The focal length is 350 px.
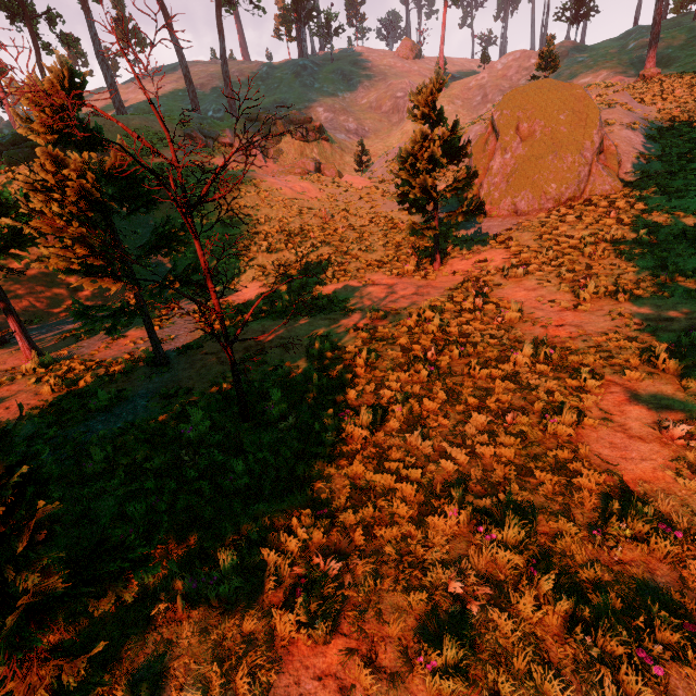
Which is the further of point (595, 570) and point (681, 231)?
point (681, 231)

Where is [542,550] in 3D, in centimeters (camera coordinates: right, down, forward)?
(224, 234, 402)

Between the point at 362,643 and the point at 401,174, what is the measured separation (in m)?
12.8

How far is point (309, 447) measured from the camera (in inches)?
223

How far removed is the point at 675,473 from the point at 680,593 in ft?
5.31

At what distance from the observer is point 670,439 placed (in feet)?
16.6

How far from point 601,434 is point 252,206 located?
18.4 m

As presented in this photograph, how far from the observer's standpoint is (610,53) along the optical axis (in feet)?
112

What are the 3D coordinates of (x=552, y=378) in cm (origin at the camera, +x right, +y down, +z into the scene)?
(388, 59, 658)

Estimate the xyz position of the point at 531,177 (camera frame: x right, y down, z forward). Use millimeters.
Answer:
(7380, -6855, 14016)

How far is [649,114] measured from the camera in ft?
60.3

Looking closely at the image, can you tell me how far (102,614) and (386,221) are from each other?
17542 millimetres

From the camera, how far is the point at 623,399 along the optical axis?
5.84m

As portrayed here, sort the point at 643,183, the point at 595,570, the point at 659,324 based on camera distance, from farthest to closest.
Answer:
1. the point at 643,183
2. the point at 659,324
3. the point at 595,570

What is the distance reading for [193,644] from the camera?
11.5 feet

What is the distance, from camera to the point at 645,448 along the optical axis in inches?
197

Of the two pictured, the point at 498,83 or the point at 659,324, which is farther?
the point at 498,83

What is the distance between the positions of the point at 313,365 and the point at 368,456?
297 cm

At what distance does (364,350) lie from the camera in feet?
25.3

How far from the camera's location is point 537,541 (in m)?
4.01

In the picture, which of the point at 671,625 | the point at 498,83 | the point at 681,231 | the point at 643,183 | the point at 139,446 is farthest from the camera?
the point at 498,83

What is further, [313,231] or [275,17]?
[275,17]

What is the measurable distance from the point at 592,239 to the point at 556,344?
17.8ft
